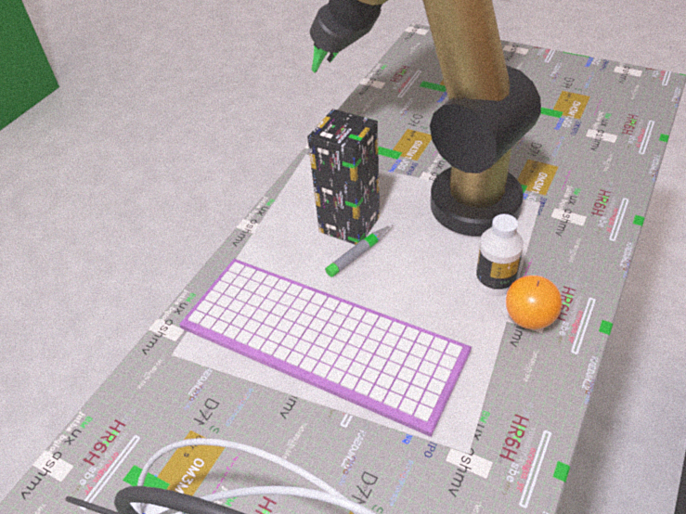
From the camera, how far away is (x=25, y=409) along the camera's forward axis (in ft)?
5.774

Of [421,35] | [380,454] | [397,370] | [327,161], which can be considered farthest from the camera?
[421,35]

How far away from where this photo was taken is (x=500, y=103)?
2.713 ft

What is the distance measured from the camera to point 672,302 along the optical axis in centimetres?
187.4

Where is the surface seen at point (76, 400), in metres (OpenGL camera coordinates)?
(-0.725, -0.390, -1.770)

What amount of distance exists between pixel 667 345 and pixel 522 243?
1.181 m

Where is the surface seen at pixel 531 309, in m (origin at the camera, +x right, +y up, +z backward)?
(0.229, -0.064, -0.797)

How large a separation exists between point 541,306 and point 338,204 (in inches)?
11.99

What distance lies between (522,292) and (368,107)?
532mm

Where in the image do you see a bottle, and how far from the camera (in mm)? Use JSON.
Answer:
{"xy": [498, 256], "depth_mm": 821}

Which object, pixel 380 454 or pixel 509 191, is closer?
pixel 380 454

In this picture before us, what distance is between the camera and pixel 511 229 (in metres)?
0.804

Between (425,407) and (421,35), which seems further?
(421,35)

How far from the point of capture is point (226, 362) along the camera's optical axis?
0.831 meters

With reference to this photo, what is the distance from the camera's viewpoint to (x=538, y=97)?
865mm

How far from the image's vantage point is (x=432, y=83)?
1.235 m

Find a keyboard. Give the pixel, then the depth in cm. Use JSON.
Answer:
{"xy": [331, 344], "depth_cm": 82.0}

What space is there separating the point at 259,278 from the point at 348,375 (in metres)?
0.201

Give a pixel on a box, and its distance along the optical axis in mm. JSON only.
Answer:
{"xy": [345, 174], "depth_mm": 862}

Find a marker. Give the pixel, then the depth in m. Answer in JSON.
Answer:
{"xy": [355, 251], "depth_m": 0.927}

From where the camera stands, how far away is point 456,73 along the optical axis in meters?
0.814
